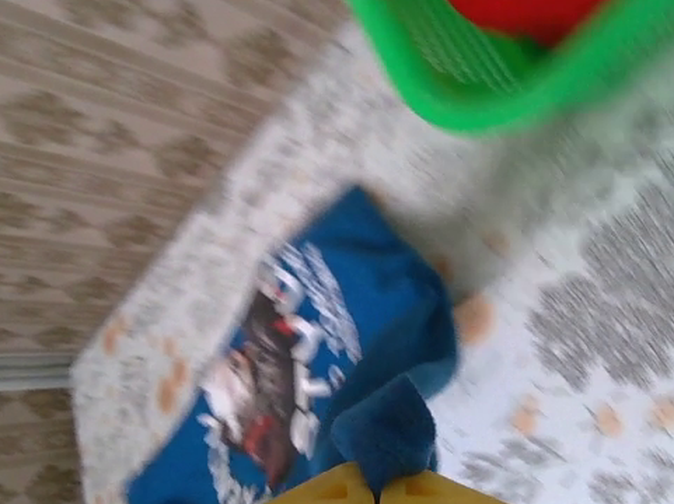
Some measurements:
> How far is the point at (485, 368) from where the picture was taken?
32.0cm
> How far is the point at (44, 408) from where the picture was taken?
85.6cm
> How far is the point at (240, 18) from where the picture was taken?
46.6cm
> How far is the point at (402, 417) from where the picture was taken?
9.0cm
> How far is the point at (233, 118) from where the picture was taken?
55.9cm
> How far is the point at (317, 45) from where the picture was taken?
50.1cm
